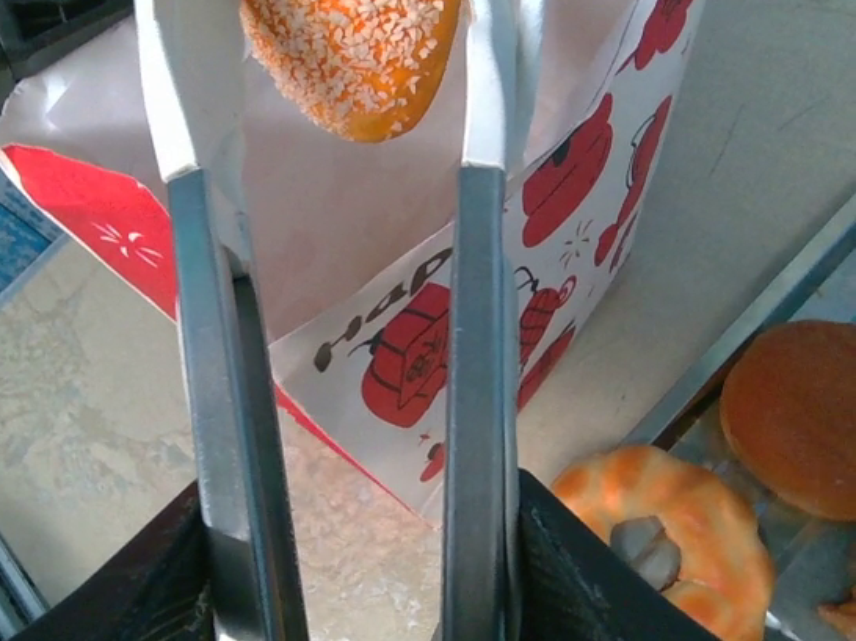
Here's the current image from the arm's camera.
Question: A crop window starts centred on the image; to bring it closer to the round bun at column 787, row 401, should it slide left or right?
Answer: right

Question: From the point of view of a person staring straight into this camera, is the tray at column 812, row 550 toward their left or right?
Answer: left

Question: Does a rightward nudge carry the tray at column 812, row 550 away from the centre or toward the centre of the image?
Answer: away from the centre

